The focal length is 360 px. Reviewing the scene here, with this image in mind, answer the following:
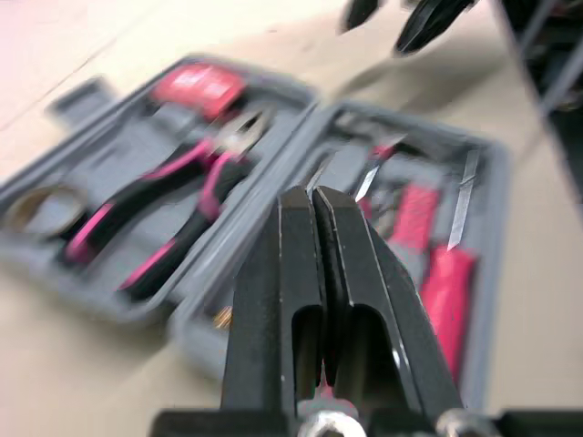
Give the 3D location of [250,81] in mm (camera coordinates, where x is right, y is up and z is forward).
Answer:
(-31, 104, 269)

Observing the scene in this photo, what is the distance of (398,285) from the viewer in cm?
6.3

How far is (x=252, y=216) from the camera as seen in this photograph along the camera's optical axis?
0.18 metres

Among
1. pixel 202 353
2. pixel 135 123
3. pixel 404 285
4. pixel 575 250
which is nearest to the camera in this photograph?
pixel 404 285

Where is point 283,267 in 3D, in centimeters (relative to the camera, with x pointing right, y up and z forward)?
(-0.1, -0.8, 6.2)

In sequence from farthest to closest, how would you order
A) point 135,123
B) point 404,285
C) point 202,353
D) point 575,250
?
1. point 135,123
2. point 575,250
3. point 202,353
4. point 404,285

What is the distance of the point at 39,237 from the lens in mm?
186

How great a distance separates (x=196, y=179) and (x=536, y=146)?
23.4 cm

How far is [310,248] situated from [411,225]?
128 mm

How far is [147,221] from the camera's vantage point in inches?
7.59

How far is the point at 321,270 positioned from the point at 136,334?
0.12 metres

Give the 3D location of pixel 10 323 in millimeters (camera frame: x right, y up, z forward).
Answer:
(-126, -47, 158)

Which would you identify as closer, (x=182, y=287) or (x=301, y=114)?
(x=182, y=287)

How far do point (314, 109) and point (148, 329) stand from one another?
0.18 m

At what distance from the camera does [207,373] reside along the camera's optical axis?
0.467 feet

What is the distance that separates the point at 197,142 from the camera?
226mm

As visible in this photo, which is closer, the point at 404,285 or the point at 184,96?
the point at 404,285

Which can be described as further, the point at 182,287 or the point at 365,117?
the point at 365,117

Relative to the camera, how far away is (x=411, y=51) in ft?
0.86

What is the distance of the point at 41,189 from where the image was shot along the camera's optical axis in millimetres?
205

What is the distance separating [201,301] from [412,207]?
11.7 cm

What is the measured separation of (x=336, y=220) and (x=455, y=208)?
148 mm

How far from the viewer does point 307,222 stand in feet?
0.24
